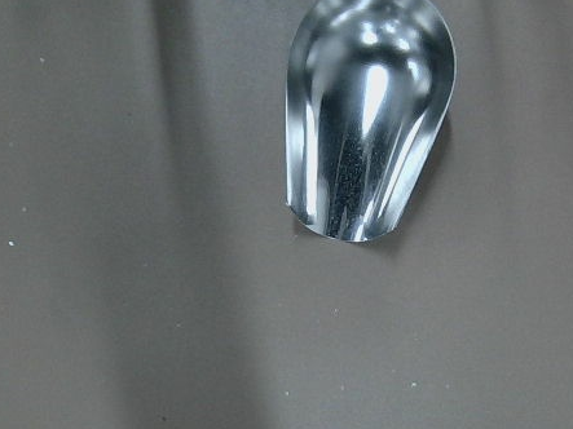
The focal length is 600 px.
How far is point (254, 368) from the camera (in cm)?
38.3
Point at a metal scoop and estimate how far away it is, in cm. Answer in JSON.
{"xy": [373, 52], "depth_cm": 35.0}
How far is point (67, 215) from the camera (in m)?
0.381
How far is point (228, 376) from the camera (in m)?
0.383
